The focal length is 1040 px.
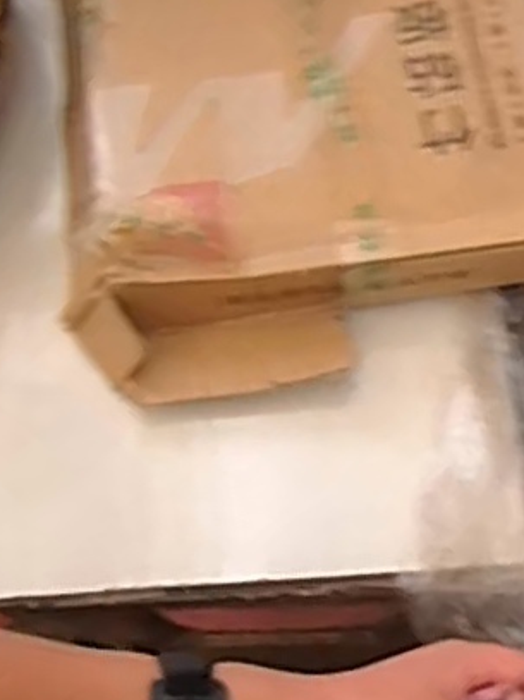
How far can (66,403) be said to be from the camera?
0.74m

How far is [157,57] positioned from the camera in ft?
2.55

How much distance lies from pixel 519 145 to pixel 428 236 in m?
0.09

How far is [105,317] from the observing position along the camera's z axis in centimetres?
73.3

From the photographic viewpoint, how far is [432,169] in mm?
702

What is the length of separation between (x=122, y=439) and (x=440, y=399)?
22.6 cm

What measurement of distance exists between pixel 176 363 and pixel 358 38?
278 mm

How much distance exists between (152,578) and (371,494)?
0.16 m

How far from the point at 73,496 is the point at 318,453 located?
17.3 cm

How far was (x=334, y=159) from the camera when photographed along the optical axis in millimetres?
709

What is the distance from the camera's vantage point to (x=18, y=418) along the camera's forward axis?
2.427 feet

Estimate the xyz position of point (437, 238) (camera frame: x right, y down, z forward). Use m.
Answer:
(0.118, -0.075, 0.690)

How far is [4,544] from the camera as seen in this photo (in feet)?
2.32

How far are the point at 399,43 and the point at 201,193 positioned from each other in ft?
0.62

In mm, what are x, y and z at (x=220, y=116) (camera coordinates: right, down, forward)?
(-29, -168, 743)

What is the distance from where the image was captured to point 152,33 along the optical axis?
2.588 feet

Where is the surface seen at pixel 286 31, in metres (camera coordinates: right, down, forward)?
(0.018, -0.239, 0.776)

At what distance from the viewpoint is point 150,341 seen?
2.400ft
